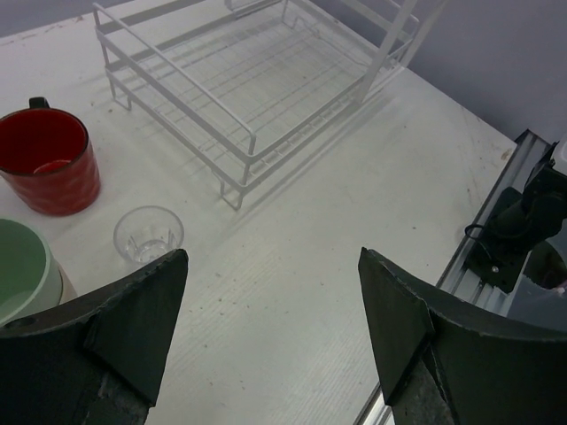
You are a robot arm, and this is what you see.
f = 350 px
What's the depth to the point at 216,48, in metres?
0.605m
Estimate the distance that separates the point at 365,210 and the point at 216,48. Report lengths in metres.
0.388m
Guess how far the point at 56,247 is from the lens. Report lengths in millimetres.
369mm
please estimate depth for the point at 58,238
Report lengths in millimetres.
374mm
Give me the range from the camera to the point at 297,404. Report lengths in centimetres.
34.7cm
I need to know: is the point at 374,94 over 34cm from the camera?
yes
